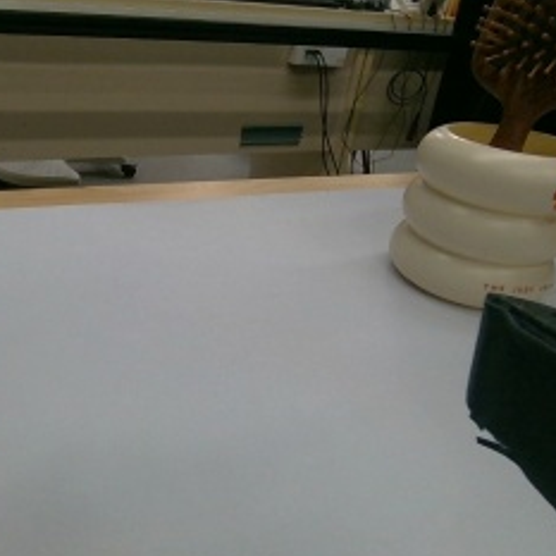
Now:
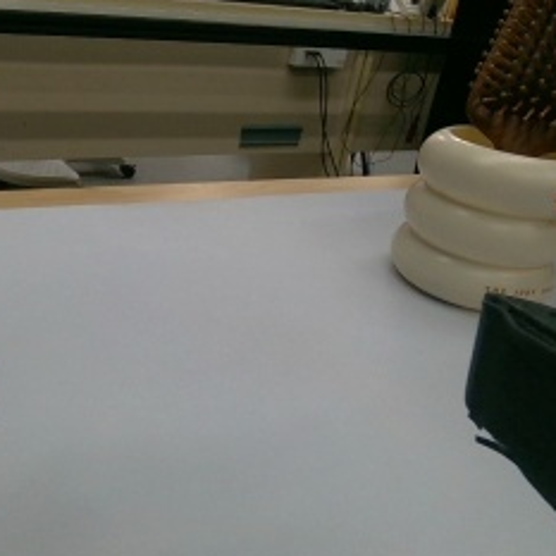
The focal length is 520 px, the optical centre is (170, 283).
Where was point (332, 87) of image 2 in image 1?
[333, 85]
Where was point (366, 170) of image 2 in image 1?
[367, 168]
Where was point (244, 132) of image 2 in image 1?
[245, 131]
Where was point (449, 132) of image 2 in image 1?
[447, 129]
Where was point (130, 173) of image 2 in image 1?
[130, 172]
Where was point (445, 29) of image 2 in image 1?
[445, 27]
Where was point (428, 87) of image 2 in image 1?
[429, 85]
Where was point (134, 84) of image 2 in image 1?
[134, 84]
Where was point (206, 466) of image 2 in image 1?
[203, 465]
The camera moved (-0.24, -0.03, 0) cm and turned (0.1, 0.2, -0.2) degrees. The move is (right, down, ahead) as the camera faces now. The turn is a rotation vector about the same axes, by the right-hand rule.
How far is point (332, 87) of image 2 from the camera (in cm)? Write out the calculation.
Match in image 1: (333, 85)
Lens distortion: small
Corrected for the turn = (333, 85) rotated by (-0.1, -0.2, 0.2) degrees = (332, 87)
Disparity in x = 332 - 332 = 0 px, too small to triangulate
Depth: about 160.4 cm
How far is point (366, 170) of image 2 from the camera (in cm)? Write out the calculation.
Match in image 1: (367, 168)
Lens distortion: small
Corrected for the turn = (367, 168) rotated by (-0.1, -0.2, 0.2) degrees = (365, 170)
Disparity in x = 365 - 366 = -1 px, too small to triangulate
Depth: about 181.2 cm
